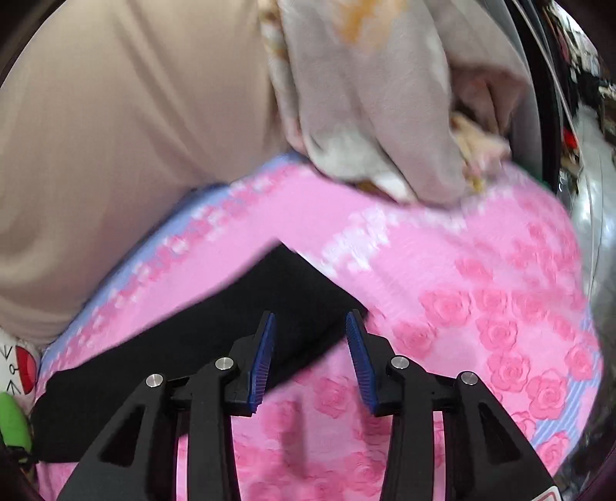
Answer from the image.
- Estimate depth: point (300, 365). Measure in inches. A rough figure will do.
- Close to 7 in.
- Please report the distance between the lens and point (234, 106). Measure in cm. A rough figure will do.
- Somewhere near 36 cm.
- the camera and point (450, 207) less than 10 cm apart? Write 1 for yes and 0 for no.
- 0
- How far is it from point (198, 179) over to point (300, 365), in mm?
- My estimate is 449 mm.
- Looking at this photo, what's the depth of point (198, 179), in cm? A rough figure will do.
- I'd estimate 45 cm.
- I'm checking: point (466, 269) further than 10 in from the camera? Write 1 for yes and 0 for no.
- 0
